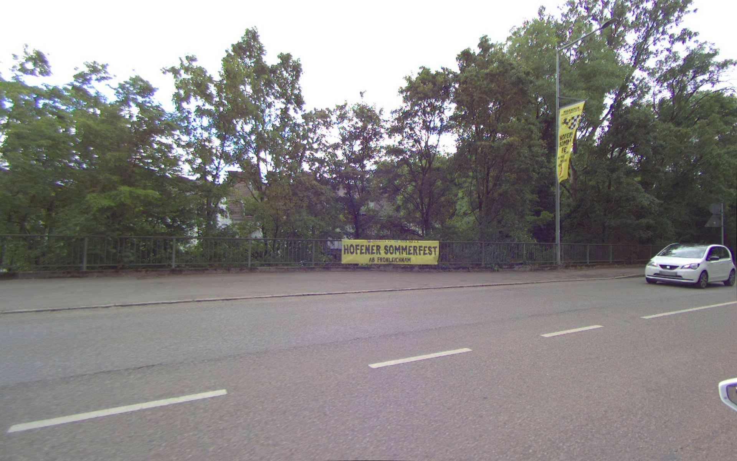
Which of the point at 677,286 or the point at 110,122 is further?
the point at 110,122

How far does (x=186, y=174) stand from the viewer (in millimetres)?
14230

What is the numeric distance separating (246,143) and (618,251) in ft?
68.9

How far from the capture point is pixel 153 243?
12993 mm

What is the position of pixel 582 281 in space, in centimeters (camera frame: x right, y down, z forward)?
(679, 150, 1219)

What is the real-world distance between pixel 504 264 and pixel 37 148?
1733cm

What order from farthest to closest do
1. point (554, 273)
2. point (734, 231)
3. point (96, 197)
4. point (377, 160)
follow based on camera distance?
1. point (734, 231)
2. point (377, 160)
3. point (554, 273)
4. point (96, 197)

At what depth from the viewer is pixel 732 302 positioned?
8.81 metres

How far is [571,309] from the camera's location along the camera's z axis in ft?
24.7

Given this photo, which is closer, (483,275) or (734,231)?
(483,275)

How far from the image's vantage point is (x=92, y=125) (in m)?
12.1

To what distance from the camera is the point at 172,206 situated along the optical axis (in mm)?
12762

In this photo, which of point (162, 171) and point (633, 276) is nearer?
point (162, 171)

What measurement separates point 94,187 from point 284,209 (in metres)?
7.34

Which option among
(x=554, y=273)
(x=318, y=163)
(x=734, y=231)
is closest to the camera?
(x=554, y=273)

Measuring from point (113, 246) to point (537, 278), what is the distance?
13.7 meters

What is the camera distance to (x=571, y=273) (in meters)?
14.5

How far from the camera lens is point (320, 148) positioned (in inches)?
779

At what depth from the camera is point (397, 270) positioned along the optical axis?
1370cm

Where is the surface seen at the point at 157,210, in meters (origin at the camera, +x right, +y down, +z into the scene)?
(-7.62, -0.77, 13.51)

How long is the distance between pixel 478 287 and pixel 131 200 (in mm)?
11107

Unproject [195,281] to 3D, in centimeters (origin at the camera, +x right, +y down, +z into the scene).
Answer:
(-463, 120, 994)

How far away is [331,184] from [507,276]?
955cm
